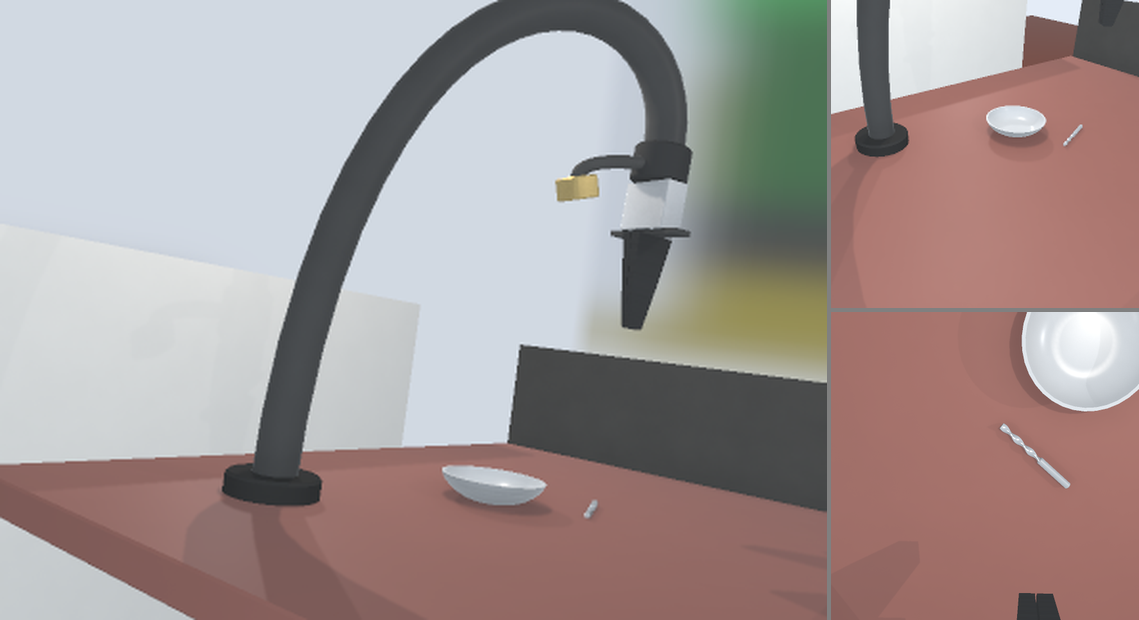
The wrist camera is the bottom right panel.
Find the depth of the bowl at 1091,355.
A. 7.5 cm B. 29.5 cm C. 14.9 cm D. 3.8 cm
=> B
How far away from the viewer does the surface at 1049,541 sit?
A. 17.6 cm B. 35.5 cm C. 8.7 cm D. 4.3 cm
=> B
Which one is more in the foreground, the surface at 950,607 or the surface at 951,452?
A. the surface at 951,452 B. the surface at 950,607
=> A
Depth reading at the surface at 972,550?
A. 22.0 cm B. 36.1 cm
=> B
How much is the distance from the bowl at 1091,355 to the surface at 972,550?
A. 36.3 cm B. 22.0 cm
=> B
Estimate depth: the surface at 875,546.
A. 362.2 cm B. 168.5 cm C. 36.4 cm D. 78.4 cm
=> C
